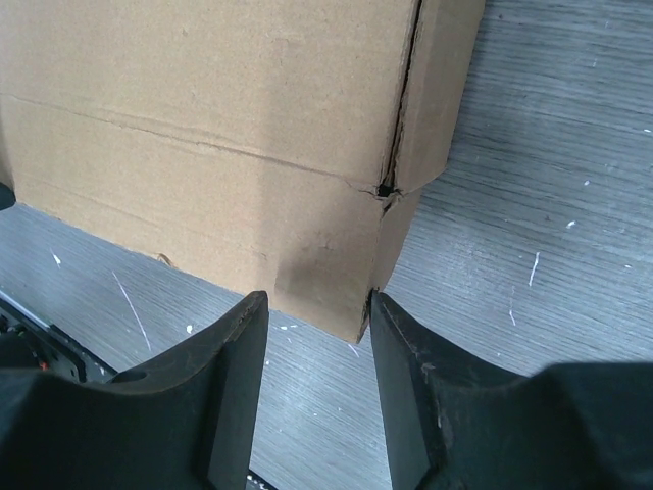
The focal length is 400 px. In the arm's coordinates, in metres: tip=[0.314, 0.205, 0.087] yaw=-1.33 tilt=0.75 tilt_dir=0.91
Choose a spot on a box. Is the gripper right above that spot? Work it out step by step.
Box: pixel (252, 143)
Where the gripper would land: (315, 297)
Gap right in the image ≈ -0.025 m
Gap up in the image ≈ 0.054 m
Image right, in the arm's axes = (cos(yaw), sin(yaw)) = (cos(-1.33), sin(-1.33)) = (0.238, -0.971)
Image up, in the arm's axes = (-sin(yaw), cos(yaw)) = (0.971, 0.238)
Move = gap right × image right + gap up × image up = -0.025 × (0.238, -0.971) + 0.054 × (0.971, 0.238) = (0.046, 0.037) m
New position = tip + move = (0.314, 0.205) + (0.046, 0.037) = (0.360, 0.242) m
Length of the move = √(0.046² + 0.037²) = 0.059 m
Lined up (within 0.02 m)? 0.059 ≥ 0.02, so no
